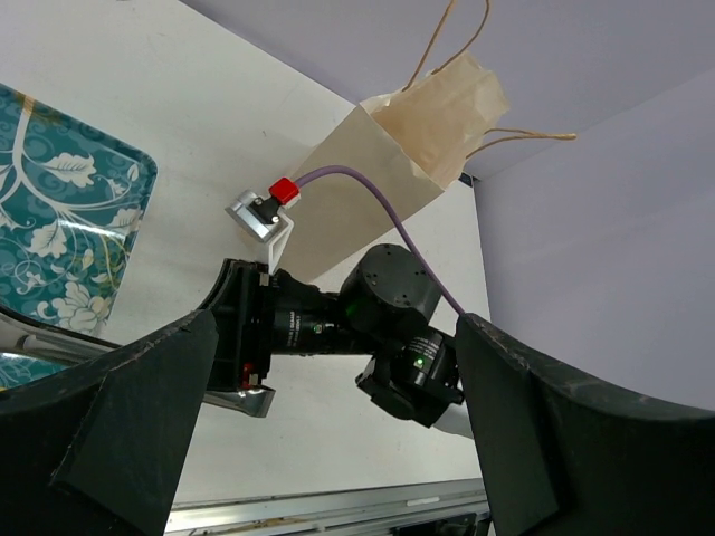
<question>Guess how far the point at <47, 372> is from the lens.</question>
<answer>16.9 in.</answer>
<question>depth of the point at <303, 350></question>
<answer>14.2 in.</answer>
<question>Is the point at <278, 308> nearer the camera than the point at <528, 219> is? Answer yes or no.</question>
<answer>Yes.</answer>
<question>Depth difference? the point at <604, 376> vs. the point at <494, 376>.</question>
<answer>28.2 in.</answer>
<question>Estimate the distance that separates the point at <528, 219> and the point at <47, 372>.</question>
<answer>37.8 in.</answer>
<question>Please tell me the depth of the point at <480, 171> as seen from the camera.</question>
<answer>44.0 in.</answer>
